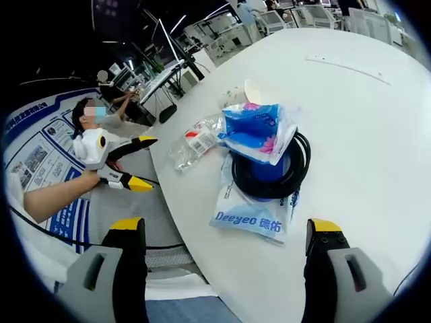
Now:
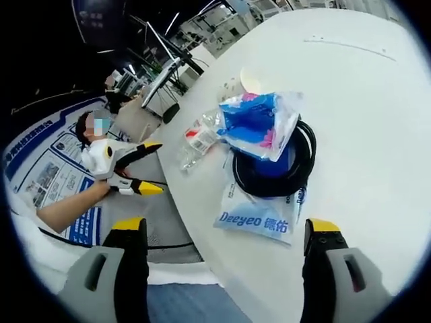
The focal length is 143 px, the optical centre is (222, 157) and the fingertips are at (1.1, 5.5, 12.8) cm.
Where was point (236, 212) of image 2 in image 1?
[232, 212]
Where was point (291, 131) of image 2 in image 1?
[289, 139]
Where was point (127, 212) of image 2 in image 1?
[114, 207]
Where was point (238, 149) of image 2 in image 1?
[238, 152]
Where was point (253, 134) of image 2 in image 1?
[253, 140]
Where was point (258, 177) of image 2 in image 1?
[255, 181]
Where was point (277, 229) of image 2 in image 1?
[271, 229]
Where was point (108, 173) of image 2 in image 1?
[99, 164]
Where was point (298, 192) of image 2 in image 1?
[291, 195]
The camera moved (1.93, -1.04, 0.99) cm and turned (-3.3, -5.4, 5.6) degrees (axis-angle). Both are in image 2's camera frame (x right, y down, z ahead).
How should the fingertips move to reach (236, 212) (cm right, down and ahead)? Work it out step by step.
Match in image 1: (232, 212)
Lens distortion: small
Corrected for the turn = (232, 212) rotated by (3.3, 5.4, -5.6) degrees = (250, 202)
Shift in x = 250 − 236 = 14 px
Pixels from centre = 250 − 222 = 28 px
Depth = (focal length × move right − pixels from centre × move ahead) / shift = (143 × 1.93 − 28 × 0.99) / 14 = (275.99 − 27.72) / 14 = 248.27 / 14 = 17.7 cm
Right of the camera ≈ 1.8 cm
Down from the camera ≈ 7.3 cm
From the fingertips = (right, down, depth) − fingertips = (1.8, 7.3, 17.7) − (1.1, 5.5, 12.8) = (0.7, 1.8, 4.9) cm
Between the fingers? no
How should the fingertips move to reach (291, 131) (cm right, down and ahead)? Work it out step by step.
Match in image 1: (289, 139)
Lens distortion: small
Corrected for the turn = (289, 139) rotated by (3.3, 5.4, -5.6) degrees = (304, 122)
Shift in x = 304 − 291 = 13 px
Pixels from centre = 304 − 222 = 82 px
Depth = (focal length × move right − pixels from centre × move ahead) / shift = (143 × 1.93 − 82 × 0.99) / 13 = (275.99 − 81.18) / 13 = 194.81 / 13 = 15.0 cm
Right of the camera ≈ 8.0 cm
Down from the camera ≈ -3.1 cm
From the fingertips = (right, down, depth) − fingertips = (8.0, -3.1, 15.0) − (1.1, 5.5, 12.8) = (6.9, -8.6, 2.2) cm
Between the fingers? no
